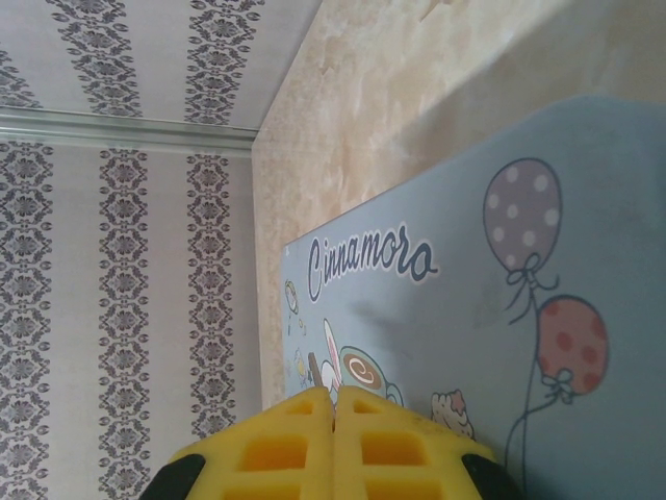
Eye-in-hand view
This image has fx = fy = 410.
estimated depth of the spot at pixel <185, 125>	67.7 centimeters
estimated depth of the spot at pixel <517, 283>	6.6 centimeters
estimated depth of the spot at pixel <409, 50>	22.7 centimeters
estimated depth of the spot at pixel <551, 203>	6.1 centimeters
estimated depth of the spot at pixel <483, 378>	7.3 centimeters
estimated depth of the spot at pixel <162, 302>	66.3 centimeters
